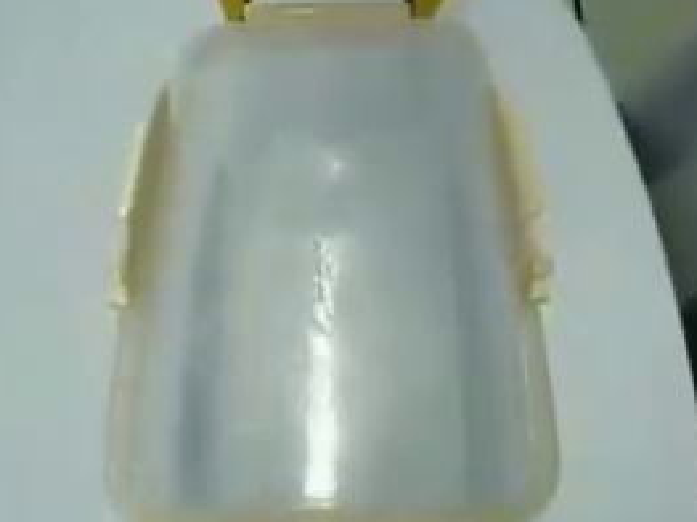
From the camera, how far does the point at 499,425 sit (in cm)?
18.2

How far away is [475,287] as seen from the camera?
0.667 ft

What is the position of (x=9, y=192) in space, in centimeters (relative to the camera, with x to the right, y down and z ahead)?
(-16.9, -3.7, 24.4)

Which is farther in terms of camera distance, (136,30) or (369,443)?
(136,30)

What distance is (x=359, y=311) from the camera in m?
0.200

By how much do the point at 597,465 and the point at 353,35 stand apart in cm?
18.8

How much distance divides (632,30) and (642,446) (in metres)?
1.889

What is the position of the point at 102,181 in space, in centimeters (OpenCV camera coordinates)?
(-11.6, -3.9, 24.6)

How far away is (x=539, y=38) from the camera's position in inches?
11.84

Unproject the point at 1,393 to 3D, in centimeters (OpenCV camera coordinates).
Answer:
(-14.3, 5.3, 19.5)

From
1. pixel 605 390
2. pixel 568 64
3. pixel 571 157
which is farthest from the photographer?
pixel 568 64

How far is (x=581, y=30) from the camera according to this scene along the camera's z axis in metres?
0.308

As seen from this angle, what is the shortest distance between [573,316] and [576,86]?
0.140m

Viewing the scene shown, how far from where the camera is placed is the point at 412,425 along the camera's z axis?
7.17 inches

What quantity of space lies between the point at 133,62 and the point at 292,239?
162 mm

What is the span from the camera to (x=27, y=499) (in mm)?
175

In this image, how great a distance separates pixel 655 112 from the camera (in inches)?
10.37

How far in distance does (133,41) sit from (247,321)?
0.665 ft

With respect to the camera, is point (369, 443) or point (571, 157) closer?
point (369, 443)

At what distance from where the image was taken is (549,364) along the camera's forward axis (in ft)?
0.674

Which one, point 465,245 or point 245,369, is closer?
point 245,369

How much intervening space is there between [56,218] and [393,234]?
0.154m

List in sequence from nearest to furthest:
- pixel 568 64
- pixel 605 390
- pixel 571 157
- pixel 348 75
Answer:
1. pixel 605 390
2. pixel 348 75
3. pixel 571 157
4. pixel 568 64
